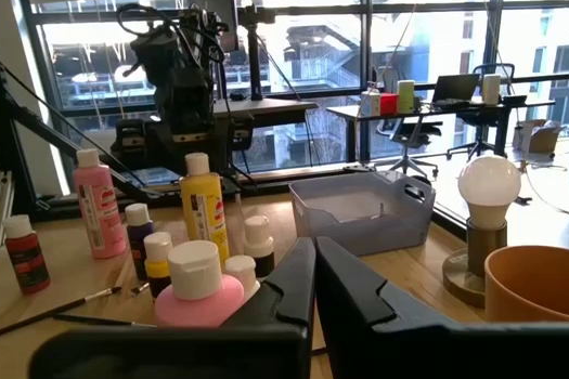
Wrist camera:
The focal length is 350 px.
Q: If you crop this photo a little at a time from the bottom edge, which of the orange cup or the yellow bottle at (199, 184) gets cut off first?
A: The orange cup
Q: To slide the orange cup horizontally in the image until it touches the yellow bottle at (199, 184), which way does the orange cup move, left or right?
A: Left
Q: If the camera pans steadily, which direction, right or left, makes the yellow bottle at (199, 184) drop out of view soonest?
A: Right
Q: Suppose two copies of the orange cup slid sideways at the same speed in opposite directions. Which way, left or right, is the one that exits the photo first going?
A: Right
